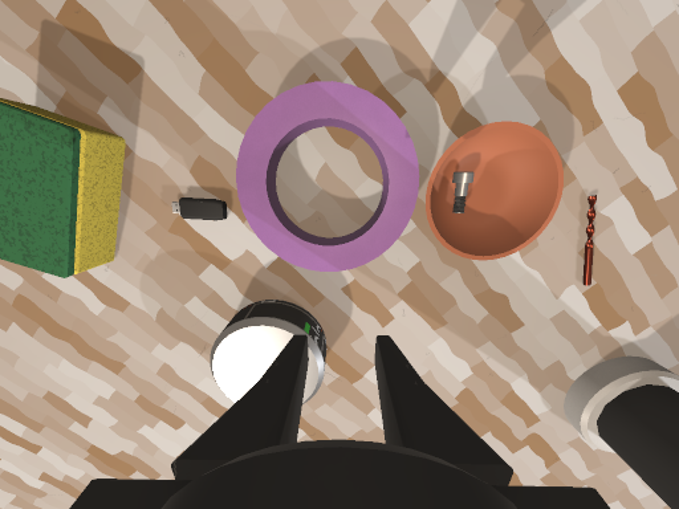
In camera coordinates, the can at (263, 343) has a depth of 0.176m.
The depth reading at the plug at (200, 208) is 0.176m.
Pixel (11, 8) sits 0.151m from the camera.
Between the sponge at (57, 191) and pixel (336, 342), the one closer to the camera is the sponge at (57, 191).
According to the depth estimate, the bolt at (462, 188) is 0.163m from the camera.
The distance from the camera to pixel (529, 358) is 0.218m.
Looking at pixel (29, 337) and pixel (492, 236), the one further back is pixel (29, 337).
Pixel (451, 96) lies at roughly 0.161m from the camera.
